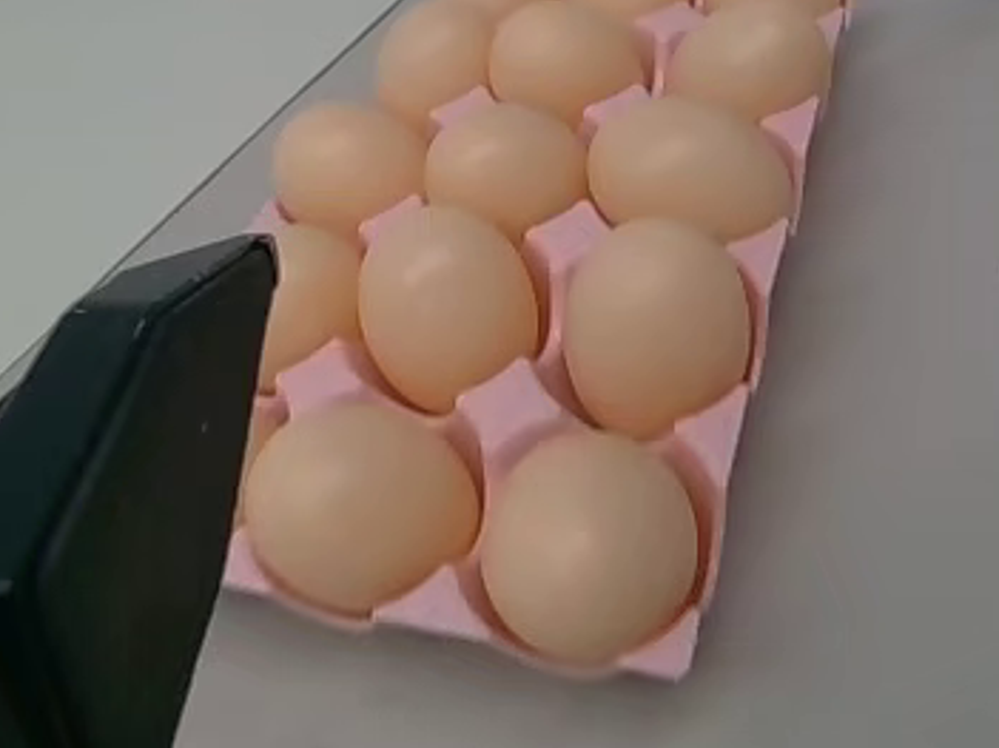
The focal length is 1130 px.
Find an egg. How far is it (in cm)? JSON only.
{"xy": [656, 300], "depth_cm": 21.1}
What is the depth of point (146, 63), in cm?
43.7
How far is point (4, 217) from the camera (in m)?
0.37
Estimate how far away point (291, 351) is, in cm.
23.7
